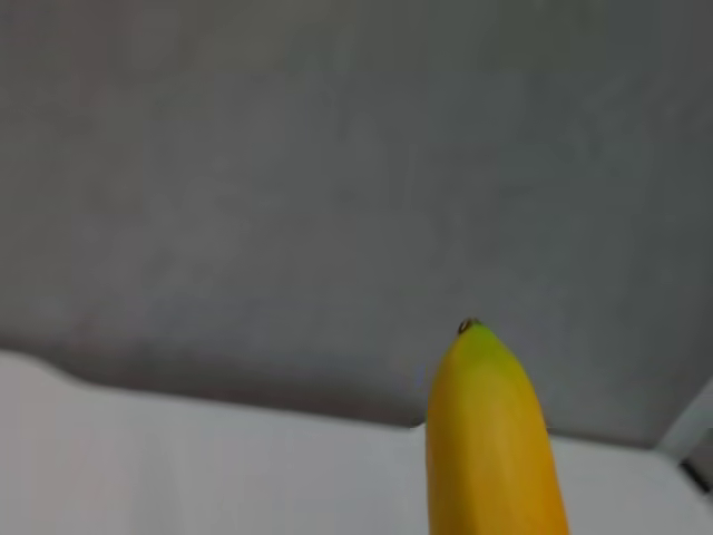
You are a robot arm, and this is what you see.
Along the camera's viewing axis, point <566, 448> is 77.1 cm out.
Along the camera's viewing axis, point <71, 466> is 45.5 cm out.
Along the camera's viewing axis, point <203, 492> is 48.6 cm out.
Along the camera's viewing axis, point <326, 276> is 57.3 cm out.
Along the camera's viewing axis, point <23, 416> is 47.3 cm out.
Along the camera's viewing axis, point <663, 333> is 73.1 cm out.
